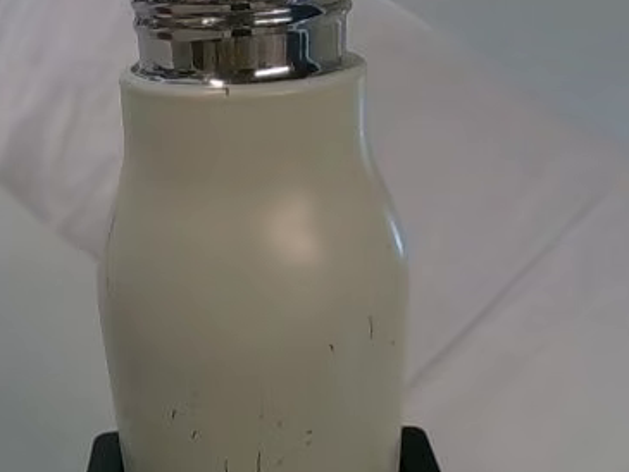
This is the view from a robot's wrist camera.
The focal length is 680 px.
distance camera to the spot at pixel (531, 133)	52.4 cm
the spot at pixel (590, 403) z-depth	53.3 cm
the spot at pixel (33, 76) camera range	63.1 cm
